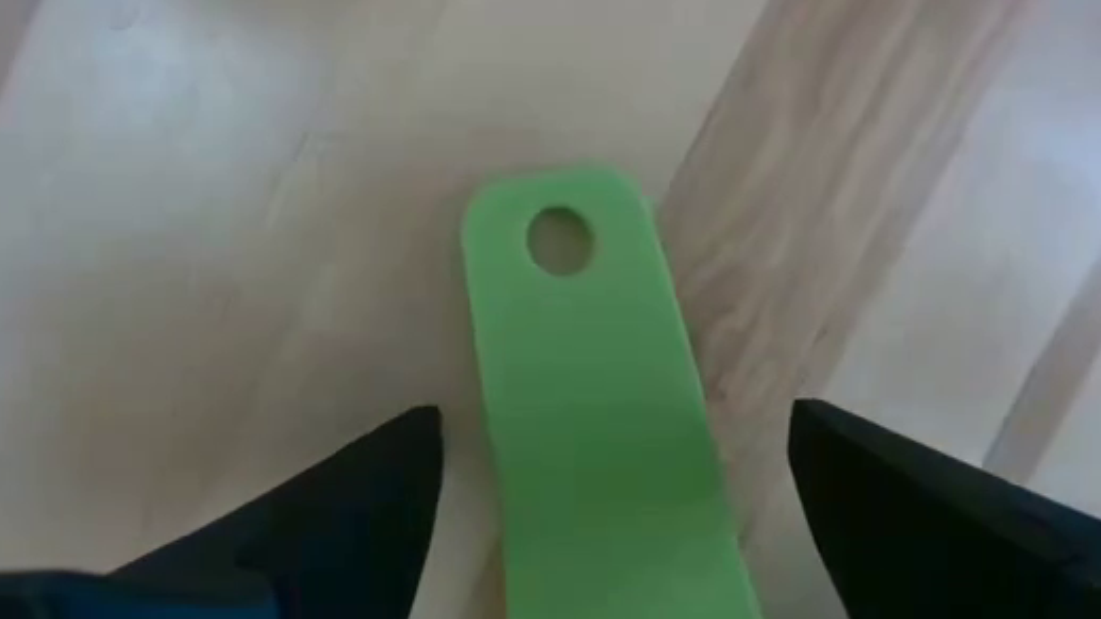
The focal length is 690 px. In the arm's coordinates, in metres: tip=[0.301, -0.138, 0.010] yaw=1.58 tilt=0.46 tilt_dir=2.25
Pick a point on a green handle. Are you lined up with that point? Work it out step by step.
Green handle: at (632, 603)
Where the gripper would land: (609, 433)
Offset right in the picture ~ 0.000 m
Offset up in the picture ~ -0.023 m
Picture right, in the arm's axes = (cos(yaw), sin(yaw)) = (cos(1.58), sin(1.58)) = (-0.009, 1.000)
Picture up, in the arm's axes = (-sin(yaw), cos(yaw)) = (-1.000, -0.009)
Move = offset right * picture right + offset up * picture up = 0.000 * (-0.009, 1.000) + (-0.023) * (-1.000, -0.009) = (0.023, 0.000) m
Goal = tip + move = (0.301, -0.138) + (0.023, 0.000) = (0.324, -0.138) m
Length of the move = sqrt(0.023**2 + 0.000**2) = 0.023 m
Lined up (within 0.02 m)? 0.023 >= 0.02, so no
